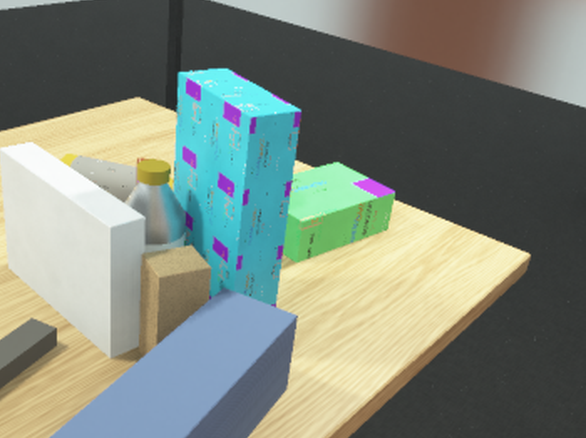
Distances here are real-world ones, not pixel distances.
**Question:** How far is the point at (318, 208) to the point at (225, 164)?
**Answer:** 25.8 cm

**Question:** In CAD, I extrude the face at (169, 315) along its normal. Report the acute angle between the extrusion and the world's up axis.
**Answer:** 90 deg

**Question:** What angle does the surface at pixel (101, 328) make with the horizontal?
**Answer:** 90 deg

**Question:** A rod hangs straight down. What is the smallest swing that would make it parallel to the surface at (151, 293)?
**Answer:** 0 deg

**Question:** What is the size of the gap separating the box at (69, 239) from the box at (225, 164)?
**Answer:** 6.7 cm

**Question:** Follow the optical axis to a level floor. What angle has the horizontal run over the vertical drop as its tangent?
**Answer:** 63 deg

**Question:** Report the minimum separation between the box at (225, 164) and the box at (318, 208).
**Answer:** 10.9 cm

